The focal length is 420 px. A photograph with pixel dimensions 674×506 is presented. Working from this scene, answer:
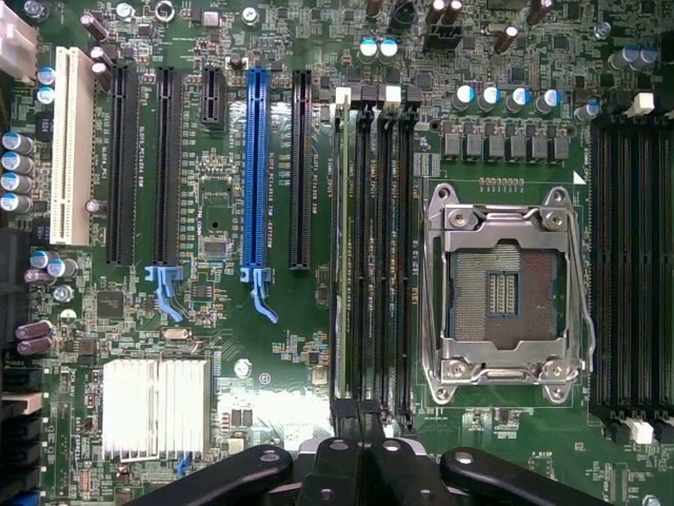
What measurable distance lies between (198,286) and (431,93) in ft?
0.47

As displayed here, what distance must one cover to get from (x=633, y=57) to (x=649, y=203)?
71 mm

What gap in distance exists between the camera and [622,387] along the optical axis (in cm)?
19.8

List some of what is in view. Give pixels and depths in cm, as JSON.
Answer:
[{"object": "motherboard", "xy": [275, 349], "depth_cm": 19.5}]

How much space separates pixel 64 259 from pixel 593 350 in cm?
25.2

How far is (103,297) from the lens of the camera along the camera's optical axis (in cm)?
19.2

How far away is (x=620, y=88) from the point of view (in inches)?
8.04

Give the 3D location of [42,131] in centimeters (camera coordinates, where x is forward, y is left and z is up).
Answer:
(19.0, 13.6, 5.9)

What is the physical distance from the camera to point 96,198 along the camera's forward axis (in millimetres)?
194

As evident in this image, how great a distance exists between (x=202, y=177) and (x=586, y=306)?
0.19 m

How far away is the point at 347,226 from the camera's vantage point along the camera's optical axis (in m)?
0.20

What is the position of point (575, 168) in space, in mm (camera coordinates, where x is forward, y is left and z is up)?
(203, -118, 44)

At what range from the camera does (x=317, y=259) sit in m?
0.20

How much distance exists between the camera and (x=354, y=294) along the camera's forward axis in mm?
196

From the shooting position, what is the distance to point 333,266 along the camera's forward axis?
196 mm
